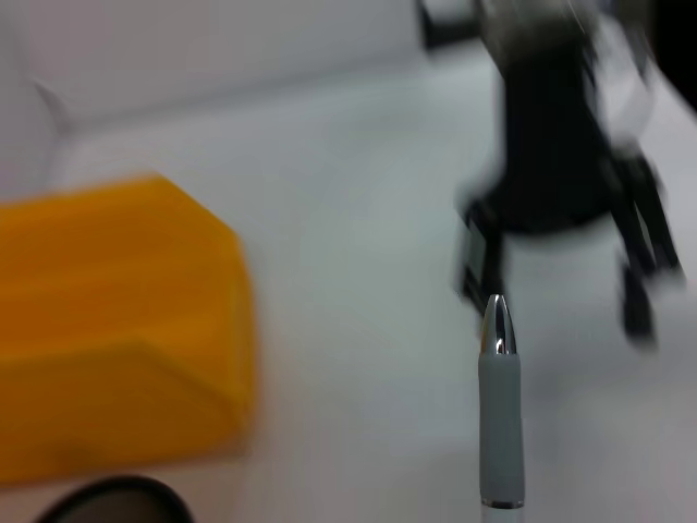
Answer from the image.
* **estimated depth of point (569, 491):** 36.6 centimetres
* **camera proximity point (63, 445) vs point (194, 331):** point (63, 445)
* **point (269, 342) distance from viewpoint:** 47.5 centimetres
* **point (659, 408) range from camera:** 39.2 centimetres
* **point (652, 114) camera depth:** 58.3 centimetres
* **point (68, 479) depth from viewpoint:** 41.8 centimetres
